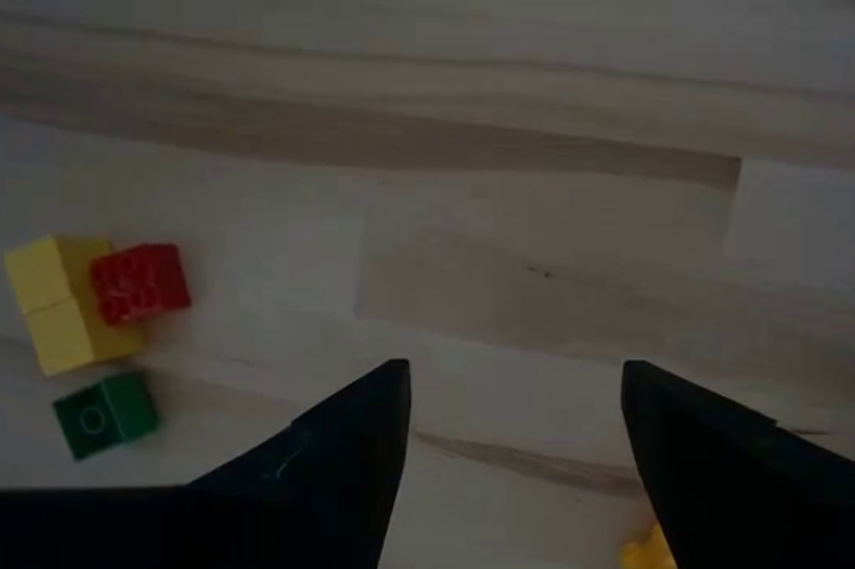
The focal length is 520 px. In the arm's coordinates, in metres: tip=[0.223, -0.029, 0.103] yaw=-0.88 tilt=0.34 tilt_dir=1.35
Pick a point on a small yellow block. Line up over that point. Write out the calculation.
Small yellow block: at (77, 342)
Where the gripper would land: (554, 308)
Gap right in the picture ≈ -0.209 m
Gap up in the picture ≈ -0.018 m
Picture right, in the arm's axes = (cos(yaw), sin(yaw)) = (cos(-0.88), sin(-0.88)) = (0.637, -0.771)
Picture up, in the arm's axes = (-sin(yaw), cos(yaw)) = (0.771, 0.637)
Move = gap right × picture right + gap up × picture up = -0.209 × (0.637, -0.771) + (-0.018) × (0.771, 0.637) = (-0.147, 0.150) m
Goal = tip + move = (0.223, -0.029) + (-0.147, 0.150) = (0.076, 0.121) m
Length of the move = √((-0.147)² + 0.150²) = 0.210 m
Lined up before moving (within 0.02 m)? 0.210 ≥ 0.02, so no
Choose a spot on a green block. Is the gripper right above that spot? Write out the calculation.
Green block: at (106, 414)
Where the gripper would land: (554, 308)
Gap right in the picture ≈ -0.205 m
Gap up in the picture ≈ -0.054 m
Picture right, in the arm's axes = (cos(yaw), sin(yaw)) = (cos(-0.88), sin(-0.88)) = (0.637, -0.771)
Picture up, in the arm's axes = (-sin(yaw), cos(yaw)) = (0.771, 0.637)
Move = gap right × picture right + gap up × picture up = -0.205 × (0.637, -0.771) + (-0.054) × (0.771, 0.637) = (-0.172, 0.124) m
Goal = tip + move = (0.223, -0.029) + (-0.172, 0.124) = (0.051, 0.095) m
Length of the move = √((-0.172)² + 0.124²) = 0.212 m
Lined up (within 0.02 m)? 0.212 ≥ 0.02, so no
